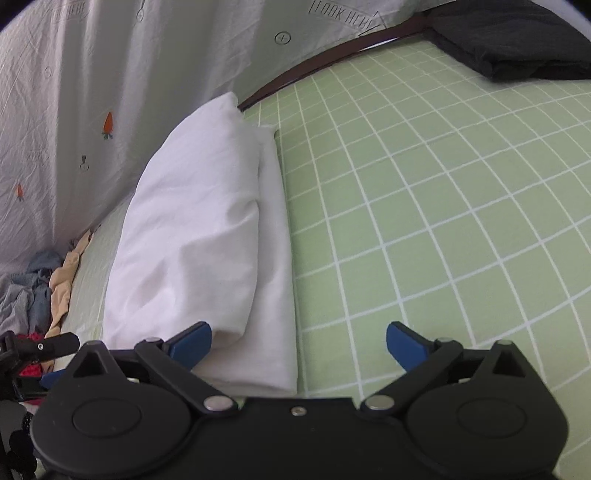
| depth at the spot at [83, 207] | 63cm |
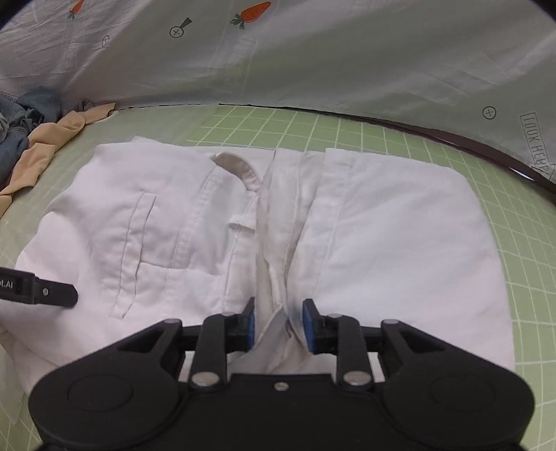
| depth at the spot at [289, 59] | 36cm |
